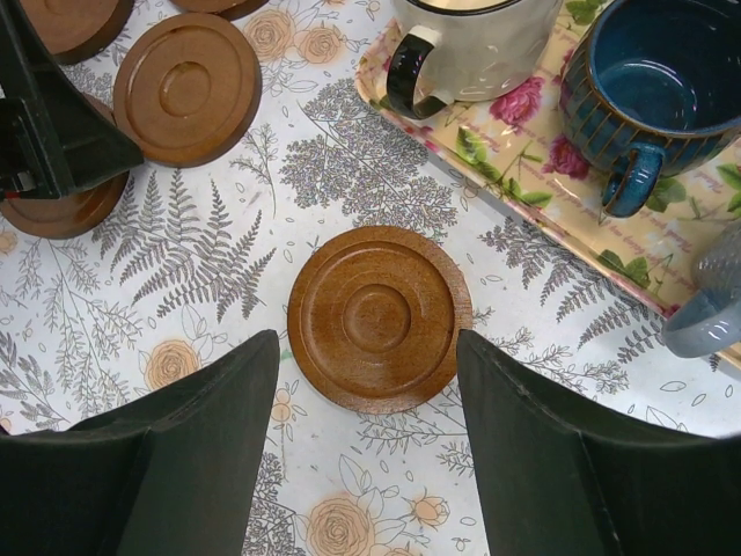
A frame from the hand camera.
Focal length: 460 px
When the gripper slides sideways to push the dark blue cup, which side of the gripper leads, right or left, from the camera's view? Format: JSON Answer: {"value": "right"}
Sliding the dark blue cup straight sideways out of the frame, which way is the shorter trip, right or left? Format: JSON Answer: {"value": "right"}
